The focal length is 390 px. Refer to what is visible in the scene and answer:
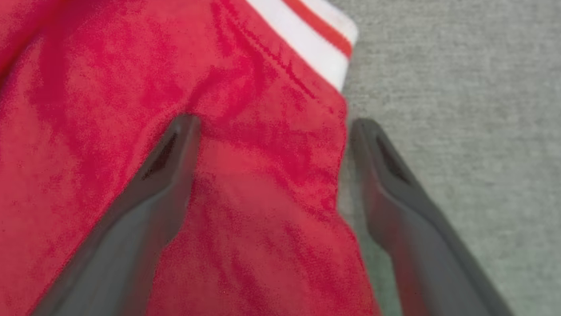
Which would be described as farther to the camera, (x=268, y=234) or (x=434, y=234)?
(x=268, y=234)

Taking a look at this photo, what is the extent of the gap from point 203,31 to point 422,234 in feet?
0.247

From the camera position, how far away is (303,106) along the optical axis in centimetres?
10.0

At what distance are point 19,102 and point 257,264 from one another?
7.2 centimetres

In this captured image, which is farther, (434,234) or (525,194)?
(525,194)

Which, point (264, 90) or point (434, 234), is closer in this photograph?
point (434, 234)

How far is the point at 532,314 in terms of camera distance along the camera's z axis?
9.2 cm

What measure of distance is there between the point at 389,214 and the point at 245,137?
0.041 m

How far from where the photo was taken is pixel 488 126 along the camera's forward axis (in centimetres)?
10.0

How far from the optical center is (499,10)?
0.106 metres

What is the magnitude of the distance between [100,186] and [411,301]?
0.074 metres

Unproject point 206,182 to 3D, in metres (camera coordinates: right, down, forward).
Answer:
(-0.018, 0.006, 0.098)

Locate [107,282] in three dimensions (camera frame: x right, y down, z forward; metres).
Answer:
(-0.028, 0.020, 0.066)

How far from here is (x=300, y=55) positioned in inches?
3.99

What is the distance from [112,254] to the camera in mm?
69

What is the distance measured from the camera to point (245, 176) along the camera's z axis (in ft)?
0.324

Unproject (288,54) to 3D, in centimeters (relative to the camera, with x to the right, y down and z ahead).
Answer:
(0.2, -2.8, 10.2)

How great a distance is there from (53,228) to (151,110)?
36mm

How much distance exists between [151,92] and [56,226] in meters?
0.040

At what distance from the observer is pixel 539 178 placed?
3.84 inches

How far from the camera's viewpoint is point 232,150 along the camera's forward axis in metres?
0.100
